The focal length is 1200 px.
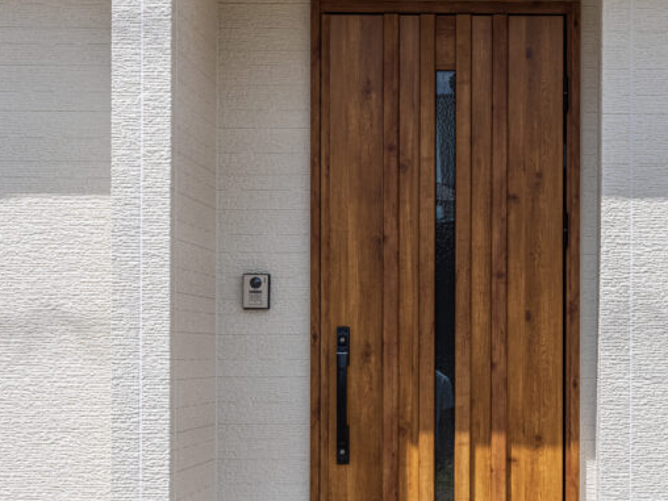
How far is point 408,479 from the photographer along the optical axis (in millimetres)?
4421

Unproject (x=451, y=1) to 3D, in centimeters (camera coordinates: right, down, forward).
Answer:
(44, -93, 449)

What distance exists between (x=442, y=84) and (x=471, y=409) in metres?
1.21

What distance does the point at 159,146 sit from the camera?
3.96 metres

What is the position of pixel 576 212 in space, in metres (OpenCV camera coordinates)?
(0.90, -0.14, 4.39)

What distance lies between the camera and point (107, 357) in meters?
4.31

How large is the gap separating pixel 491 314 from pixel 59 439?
5.24 ft

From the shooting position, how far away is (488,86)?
446 cm

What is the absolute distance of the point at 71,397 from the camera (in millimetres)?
4309

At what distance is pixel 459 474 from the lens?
14.5ft

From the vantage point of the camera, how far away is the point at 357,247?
4.48 metres

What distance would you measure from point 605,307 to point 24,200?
6.80 ft

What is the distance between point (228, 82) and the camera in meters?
4.56

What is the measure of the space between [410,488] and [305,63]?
64.1 inches

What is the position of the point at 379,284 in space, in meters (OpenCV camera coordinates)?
(0.17, 0.13, 4.47)

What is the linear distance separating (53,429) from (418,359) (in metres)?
1.32

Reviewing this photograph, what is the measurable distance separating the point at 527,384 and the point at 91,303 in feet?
5.23

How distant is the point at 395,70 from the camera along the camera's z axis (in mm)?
4495
